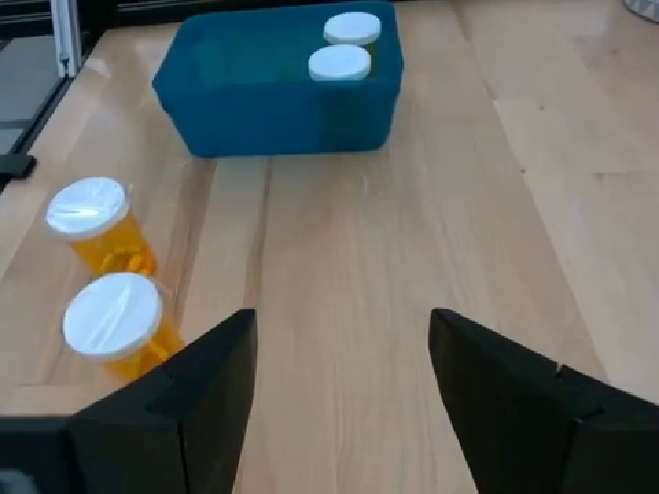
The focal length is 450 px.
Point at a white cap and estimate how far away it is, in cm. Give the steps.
Pixel: (88, 206)
Opposite edges: (49, 227), (124, 189)
Apparent size = √((124 - 49)² + (227 - 189)²) = 84 px
Physical size ≈ 4.5 cm
Distance = focal length × physical size / apparent size = 450 × 4.5 / 84 = 24.1 cm
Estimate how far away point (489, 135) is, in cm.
35.3
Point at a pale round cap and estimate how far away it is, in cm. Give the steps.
Pixel: (113, 310)
Opposite edges: (65, 340), (159, 294)
Apparent size = √((159 - 65)² + (340 - 294)²) = 105 px
Physical size ≈ 4.5 cm
Distance = focal length × physical size / apparent size = 450 × 4.5 / 105 = 19.3 cm
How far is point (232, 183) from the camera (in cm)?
35.0
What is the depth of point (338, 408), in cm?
23.2
